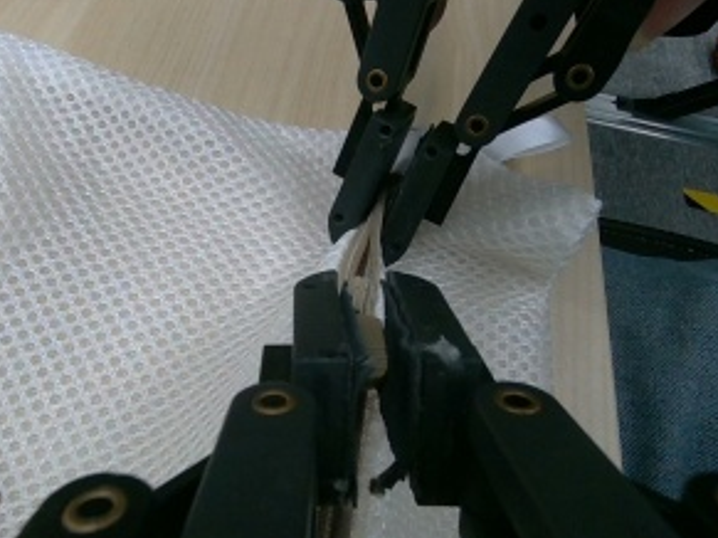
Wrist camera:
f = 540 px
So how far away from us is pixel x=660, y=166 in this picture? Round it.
111 cm
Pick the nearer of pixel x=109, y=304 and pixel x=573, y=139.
pixel x=109, y=304
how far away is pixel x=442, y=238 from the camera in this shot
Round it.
18 cm
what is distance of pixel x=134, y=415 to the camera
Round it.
13 cm
